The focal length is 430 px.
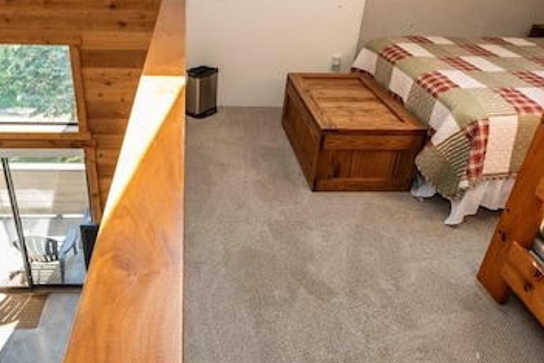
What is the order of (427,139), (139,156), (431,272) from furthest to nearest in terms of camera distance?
(427,139)
(431,272)
(139,156)

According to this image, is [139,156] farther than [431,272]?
No

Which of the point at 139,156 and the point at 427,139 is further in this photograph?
the point at 427,139

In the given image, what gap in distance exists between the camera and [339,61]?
3.69m

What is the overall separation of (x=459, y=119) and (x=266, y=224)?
107 centimetres

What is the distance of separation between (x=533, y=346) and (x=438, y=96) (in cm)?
126

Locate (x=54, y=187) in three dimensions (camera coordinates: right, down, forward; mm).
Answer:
(-2430, 70, 4520)

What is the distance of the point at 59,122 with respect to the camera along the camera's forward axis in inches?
162

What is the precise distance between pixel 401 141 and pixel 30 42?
3.26m

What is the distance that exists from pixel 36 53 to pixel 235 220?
2.90 m

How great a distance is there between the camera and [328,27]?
3.55 m

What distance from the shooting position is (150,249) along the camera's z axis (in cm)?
77

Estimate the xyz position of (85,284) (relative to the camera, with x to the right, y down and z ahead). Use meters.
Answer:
(-0.31, 0.17, 0.67)

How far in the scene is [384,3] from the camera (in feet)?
14.1

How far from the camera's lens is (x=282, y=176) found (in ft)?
8.81

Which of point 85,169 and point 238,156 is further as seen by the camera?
point 85,169

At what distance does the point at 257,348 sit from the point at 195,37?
8.36 feet

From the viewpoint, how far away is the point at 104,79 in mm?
3913

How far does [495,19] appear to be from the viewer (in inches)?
182

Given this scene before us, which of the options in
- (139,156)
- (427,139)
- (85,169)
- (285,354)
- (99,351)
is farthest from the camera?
(85,169)

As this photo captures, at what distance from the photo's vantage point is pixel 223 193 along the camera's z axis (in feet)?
8.12

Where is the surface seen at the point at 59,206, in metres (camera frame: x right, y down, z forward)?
(-2.44, 0.29, 4.66)

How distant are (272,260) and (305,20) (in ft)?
7.14
